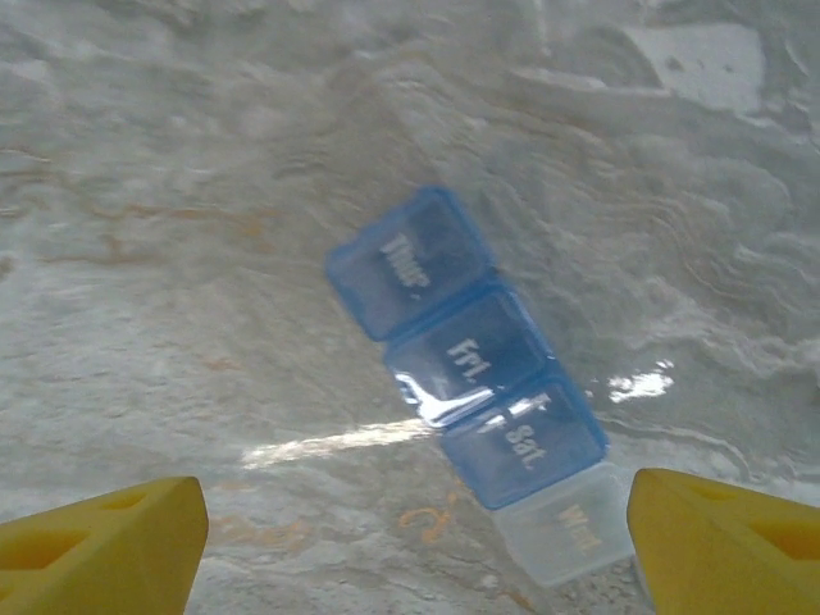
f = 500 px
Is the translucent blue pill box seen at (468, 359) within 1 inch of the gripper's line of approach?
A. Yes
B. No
A
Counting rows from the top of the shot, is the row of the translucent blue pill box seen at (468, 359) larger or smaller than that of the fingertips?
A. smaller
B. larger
A
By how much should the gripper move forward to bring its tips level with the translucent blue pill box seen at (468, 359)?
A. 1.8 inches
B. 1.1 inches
A
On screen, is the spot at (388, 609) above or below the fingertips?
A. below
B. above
A
